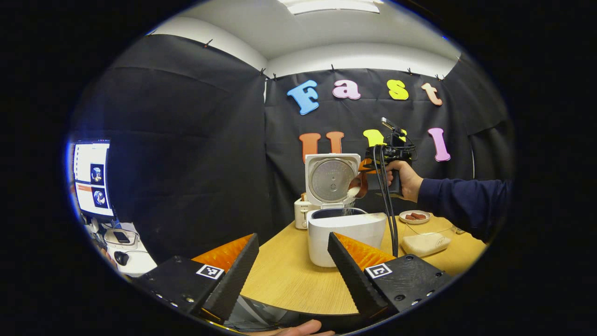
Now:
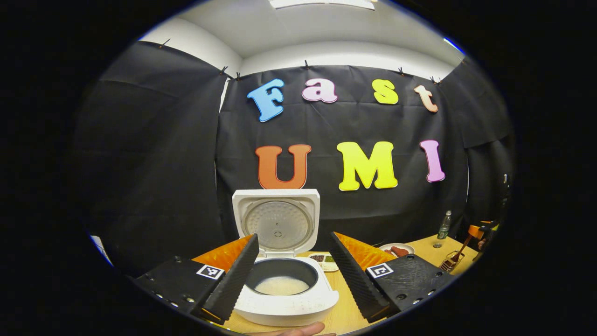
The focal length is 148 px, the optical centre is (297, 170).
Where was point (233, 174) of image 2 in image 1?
[281, 156]
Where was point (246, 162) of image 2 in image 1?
[291, 146]
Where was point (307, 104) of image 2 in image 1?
[337, 101]
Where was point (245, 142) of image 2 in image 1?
[289, 130]
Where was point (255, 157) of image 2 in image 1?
[299, 142]
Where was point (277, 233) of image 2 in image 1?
[332, 185]
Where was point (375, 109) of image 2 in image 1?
[390, 104]
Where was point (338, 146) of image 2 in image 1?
[364, 133]
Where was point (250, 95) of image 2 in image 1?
[289, 93]
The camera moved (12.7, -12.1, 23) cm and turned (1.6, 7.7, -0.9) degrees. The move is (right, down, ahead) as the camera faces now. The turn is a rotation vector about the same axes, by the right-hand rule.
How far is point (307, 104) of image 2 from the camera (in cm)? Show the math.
In image 1: (337, 101)
Lens distortion: too large to triangulate
Depth by eye ≈ 87.0 cm
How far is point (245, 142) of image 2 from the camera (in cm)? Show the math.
In image 1: (289, 130)
Lens distortion: too large to triangulate
Depth by eye ≈ 89.4 cm
